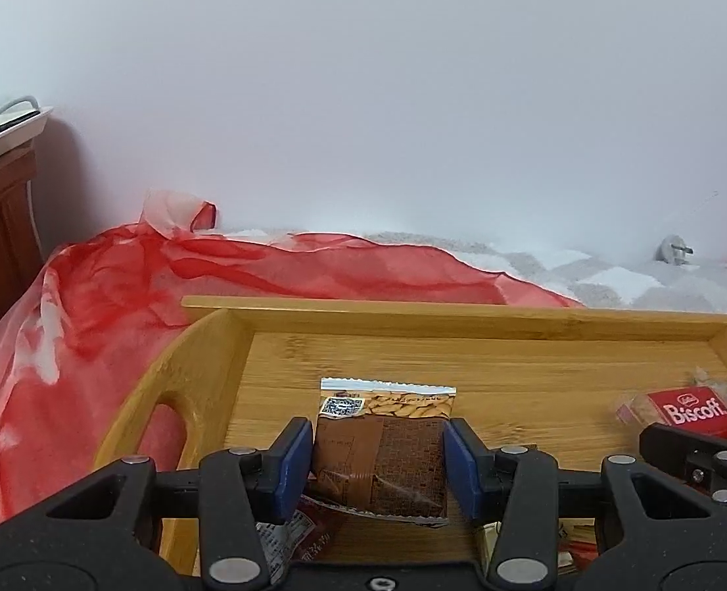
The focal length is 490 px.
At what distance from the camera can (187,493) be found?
91mm

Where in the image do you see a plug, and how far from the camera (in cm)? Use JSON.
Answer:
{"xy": [674, 250], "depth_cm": 44.2}

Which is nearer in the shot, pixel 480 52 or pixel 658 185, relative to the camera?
pixel 480 52

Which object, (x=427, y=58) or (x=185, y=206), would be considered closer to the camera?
(x=427, y=58)

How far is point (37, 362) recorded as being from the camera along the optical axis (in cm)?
25.3

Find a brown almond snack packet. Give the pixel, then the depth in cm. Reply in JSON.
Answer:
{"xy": [377, 460], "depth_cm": 13.7}

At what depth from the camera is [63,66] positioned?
0.369 m

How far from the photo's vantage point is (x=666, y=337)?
0.268 m

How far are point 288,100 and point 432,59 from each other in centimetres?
12.7

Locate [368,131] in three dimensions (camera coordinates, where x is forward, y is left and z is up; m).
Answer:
(0.412, -0.004, 0.143)

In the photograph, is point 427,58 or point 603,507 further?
point 427,58

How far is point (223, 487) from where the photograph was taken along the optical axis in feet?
0.278

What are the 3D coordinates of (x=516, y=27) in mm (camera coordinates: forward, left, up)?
(356, -127, 227)

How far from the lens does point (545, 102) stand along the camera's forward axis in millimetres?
390

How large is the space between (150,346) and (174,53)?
26.7cm

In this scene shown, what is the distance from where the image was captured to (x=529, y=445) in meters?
0.203

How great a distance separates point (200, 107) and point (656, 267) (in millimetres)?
460

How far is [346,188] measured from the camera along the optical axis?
17.34 inches

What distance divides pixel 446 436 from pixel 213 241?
28.0 cm

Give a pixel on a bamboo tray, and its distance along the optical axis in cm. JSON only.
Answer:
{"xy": [450, 312], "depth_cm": 26.6}

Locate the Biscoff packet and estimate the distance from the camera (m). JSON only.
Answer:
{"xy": [690, 414], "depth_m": 0.174}
